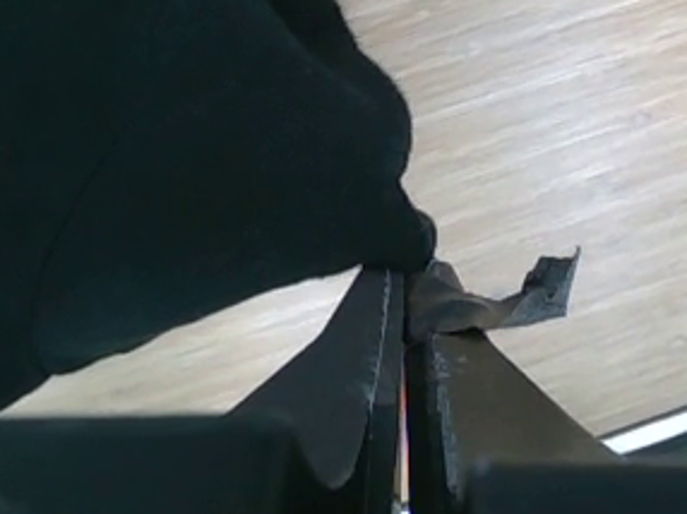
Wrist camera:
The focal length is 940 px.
How far off is the point at column 678, row 299 from whoever took this picture (millimeters)?
Around 425 mm.
For my depth test, please say which of the point at column 534, row 75 and the point at column 392, row 349 is the farther object.
The point at column 534, row 75.
camera to the point at column 183, row 73 distance pls
In millimeters, please.
Around 382 mm.
If I'm looking through this camera, how far away is the point at column 212, row 154 (millimeters)?
Around 384 mm.
how far away is the point at column 284, row 123 from the camera in this shot
In millimeters, please.
Around 377 mm.
Looking at this photo, what's the depth of the point at column 596, row 368 (millimeters)?
Around 432 mm.
Q: distance between the point at column 596, row 368 and the point at column 534, row 75 (millimeters)?
Around 138 mm.
Could you tell me how far apart the point at column 392, row 349 and the point at column 678, row 299 really are (millimeters)?
Around 350 mm.
